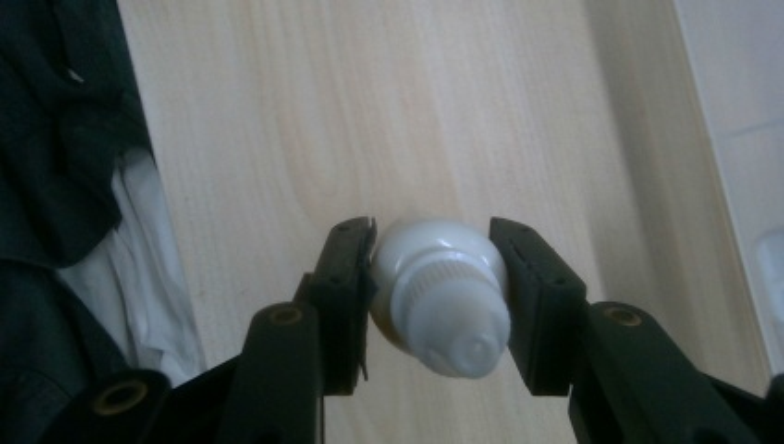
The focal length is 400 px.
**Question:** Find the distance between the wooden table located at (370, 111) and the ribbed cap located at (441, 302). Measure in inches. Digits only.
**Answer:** 3.9

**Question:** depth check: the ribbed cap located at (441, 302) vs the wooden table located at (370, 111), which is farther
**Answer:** wooden table

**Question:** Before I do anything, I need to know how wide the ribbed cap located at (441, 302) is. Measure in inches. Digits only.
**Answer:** 0.9

